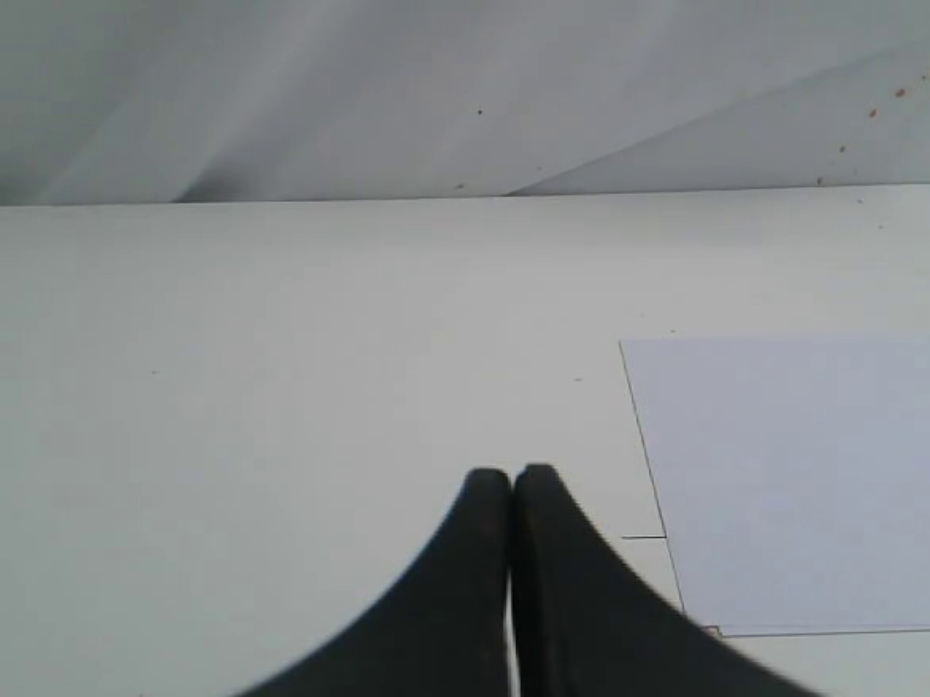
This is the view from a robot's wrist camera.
<question>How far is the paper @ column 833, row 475 beyond where the jaws currently end, along the gripper axis, in centimeters?</question>
<answer>24</answer>
<question>For alignment with the paper, would you move the gripper left or right?</question>
<answer>right</answer>
